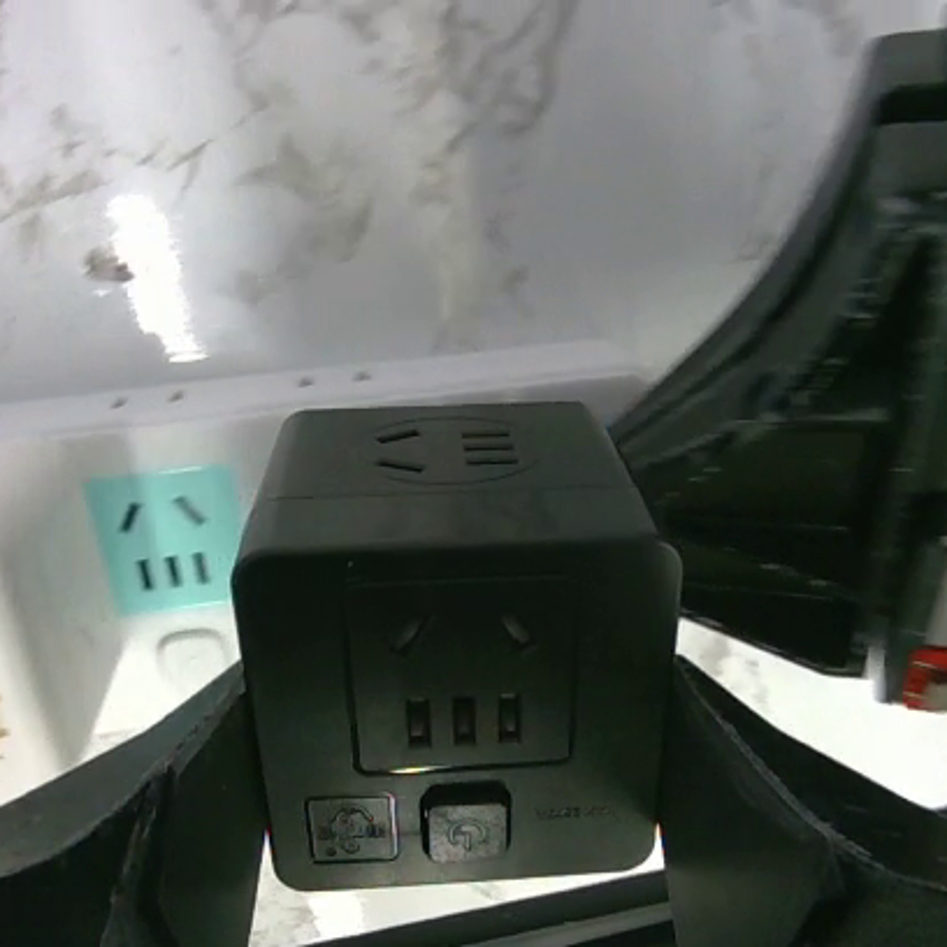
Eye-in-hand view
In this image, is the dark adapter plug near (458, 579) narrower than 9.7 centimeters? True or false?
True.

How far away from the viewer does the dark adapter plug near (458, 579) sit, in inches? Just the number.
4.6

